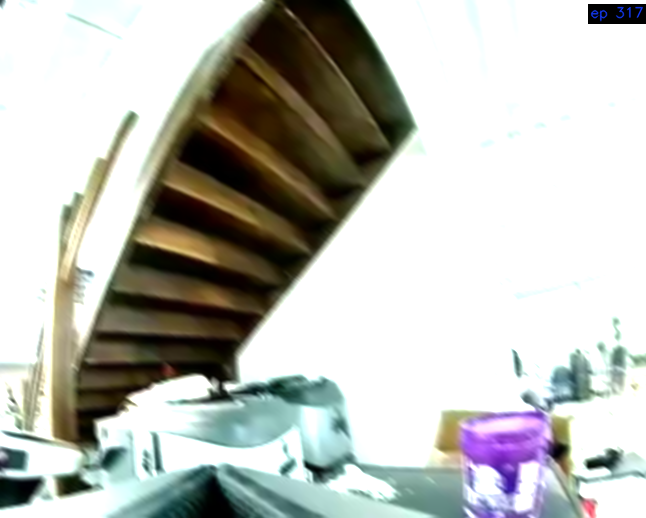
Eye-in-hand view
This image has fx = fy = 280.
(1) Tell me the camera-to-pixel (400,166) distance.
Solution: Around 1.89 m.
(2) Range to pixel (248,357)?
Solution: Around 1.95 m.
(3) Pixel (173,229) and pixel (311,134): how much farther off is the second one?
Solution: Around 0.20 m.
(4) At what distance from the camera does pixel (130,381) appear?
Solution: Around 1.40 m.
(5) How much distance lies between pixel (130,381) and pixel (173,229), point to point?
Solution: Around 1.11 m.
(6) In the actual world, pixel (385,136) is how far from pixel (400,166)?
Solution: Around 0.20 m.
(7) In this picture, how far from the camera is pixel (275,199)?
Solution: Around 1.55 m.
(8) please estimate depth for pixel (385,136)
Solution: Around 1.85 m.
